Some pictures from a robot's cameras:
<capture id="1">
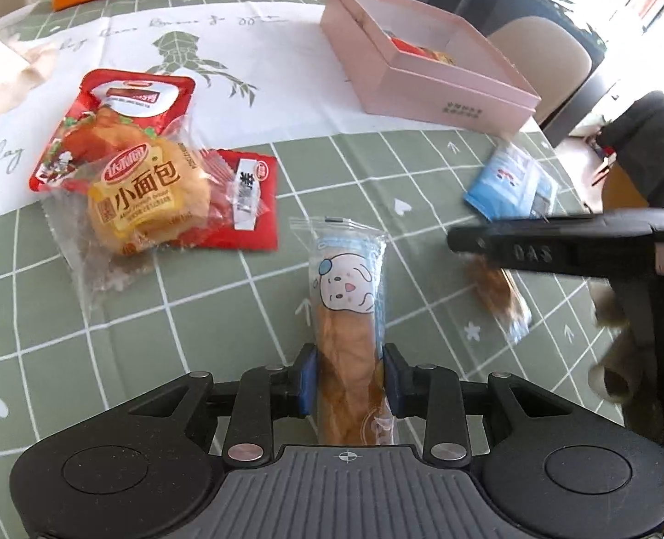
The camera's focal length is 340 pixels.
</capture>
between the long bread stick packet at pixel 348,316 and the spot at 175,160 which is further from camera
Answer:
From the camera's viewpoint, the farther of the long bread stick packet at pixel 348,316 and the spot at 175,160 is the spot at 175,160.
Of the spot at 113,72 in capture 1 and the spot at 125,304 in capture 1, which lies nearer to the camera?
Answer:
Comparing how far the spot at 113,72 in capture 1 and the spot at 125,304 in capture 1 are from the camera, the nearer is the spot at 125,304 in capture 1.
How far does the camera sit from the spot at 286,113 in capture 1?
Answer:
Looking through the camera, the spot at 286,113 in capture 1 is about 25.2 cm away.
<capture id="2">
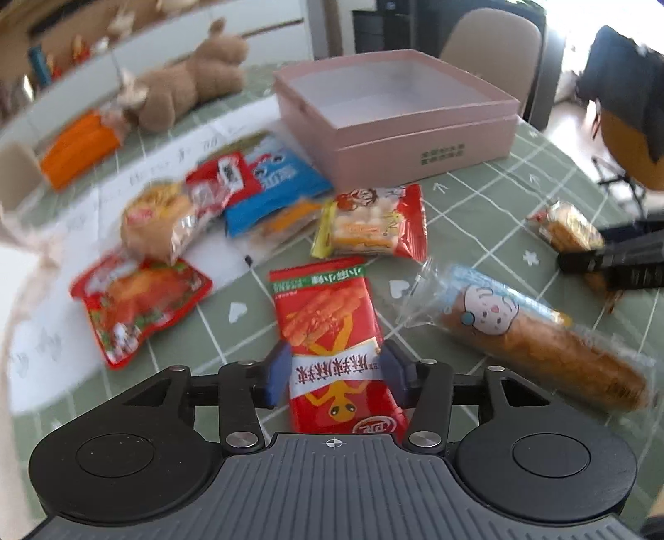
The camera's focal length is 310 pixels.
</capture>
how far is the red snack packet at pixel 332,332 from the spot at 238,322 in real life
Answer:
Taking depth into account, the spot at 238,322 and the red snack packet at pixel 332,332 are 6.7 cm apart.
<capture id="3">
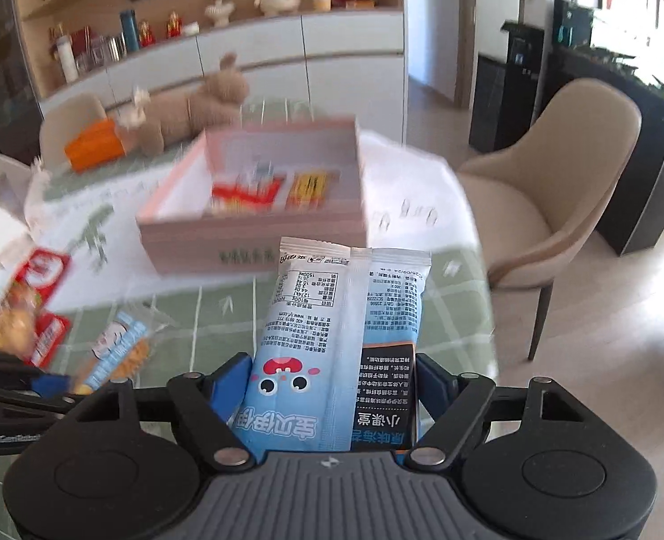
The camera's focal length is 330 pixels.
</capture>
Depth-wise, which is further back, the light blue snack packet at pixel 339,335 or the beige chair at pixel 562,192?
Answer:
In this photo, of the light blue snack packet at pixel 339,335 and the beige chair at pixel 562,192, the more distant one is the beige chair.
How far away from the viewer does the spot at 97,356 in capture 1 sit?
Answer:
In camera coordinates, the spot at 97,356 in capture 1 has a depth of 13.7 cm.
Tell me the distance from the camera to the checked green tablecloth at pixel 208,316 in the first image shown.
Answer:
Looking through the camera, the checked green tablecloth at pixel 208,316 in the first image shown is about 16.6 cm away.
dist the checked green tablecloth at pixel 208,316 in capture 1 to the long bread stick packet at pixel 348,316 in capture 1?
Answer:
Going straight from the checked green tablecloth at pixel 208,316 in capture 1 to the long bread stick packet at pixel 348,316 in capture 1 covers 7.7 cm.
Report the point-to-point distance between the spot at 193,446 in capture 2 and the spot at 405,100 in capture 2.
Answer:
distance from the spot at 193,446 in capture 2 to the spot at 405,100 in capture 2 is roughly 42.7 cm
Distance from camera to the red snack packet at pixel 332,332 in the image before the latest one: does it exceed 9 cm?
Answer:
Yes.
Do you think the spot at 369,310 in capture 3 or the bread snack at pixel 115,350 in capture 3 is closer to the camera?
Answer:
Of the spot at 369,310 in capture 3 and the bread snack at pixel 115,350 in capture 3, the camera is closer to the spot at 369,310 in capture 3.
